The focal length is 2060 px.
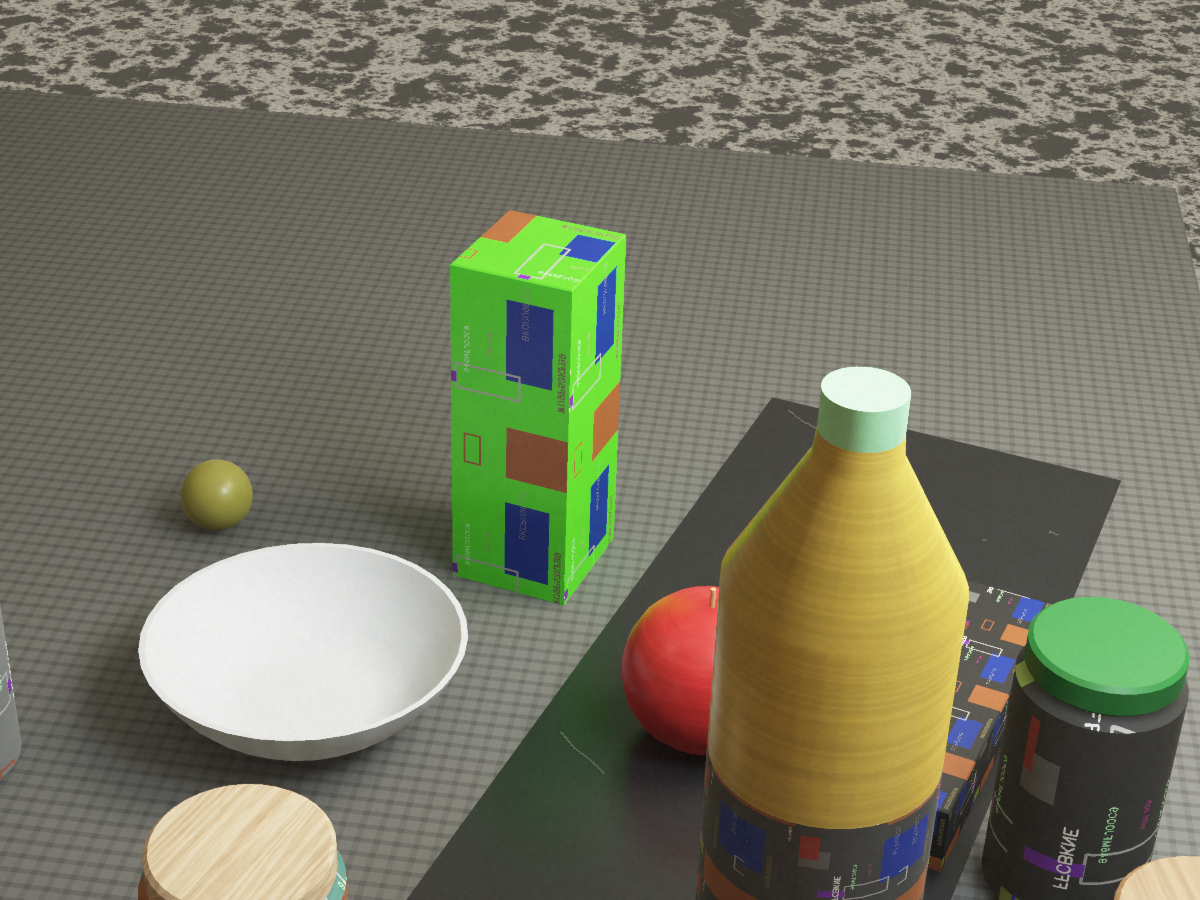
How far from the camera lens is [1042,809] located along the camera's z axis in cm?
87.7

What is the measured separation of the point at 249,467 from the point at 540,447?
234 mm

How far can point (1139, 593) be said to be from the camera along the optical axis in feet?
3.716

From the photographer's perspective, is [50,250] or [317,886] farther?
[50,250]

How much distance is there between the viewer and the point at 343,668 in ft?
3.439

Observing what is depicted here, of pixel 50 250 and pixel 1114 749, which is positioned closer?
pixel 1114 749

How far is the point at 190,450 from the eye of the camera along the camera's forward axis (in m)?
1.228

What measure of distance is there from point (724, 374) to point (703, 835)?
1.885ft

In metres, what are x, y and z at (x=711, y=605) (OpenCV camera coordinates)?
(0.053, 0.074, 0.977)

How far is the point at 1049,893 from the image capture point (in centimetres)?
89.6

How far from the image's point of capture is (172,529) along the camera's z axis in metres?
1.157

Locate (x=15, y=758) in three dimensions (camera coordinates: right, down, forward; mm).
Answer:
(-277, 146, 976)

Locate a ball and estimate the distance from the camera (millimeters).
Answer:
(216, 494), 1132 millimeters

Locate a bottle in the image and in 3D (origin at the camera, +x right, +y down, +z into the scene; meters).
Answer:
(833, 669), at (0.079, 0.074, 0.697)

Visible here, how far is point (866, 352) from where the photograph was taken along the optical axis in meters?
1.356

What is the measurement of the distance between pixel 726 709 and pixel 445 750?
295 millimetres

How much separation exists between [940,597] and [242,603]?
0.465 m

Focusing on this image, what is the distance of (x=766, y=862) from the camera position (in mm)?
751

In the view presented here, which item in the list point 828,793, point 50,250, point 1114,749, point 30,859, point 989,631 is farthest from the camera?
point 50,250
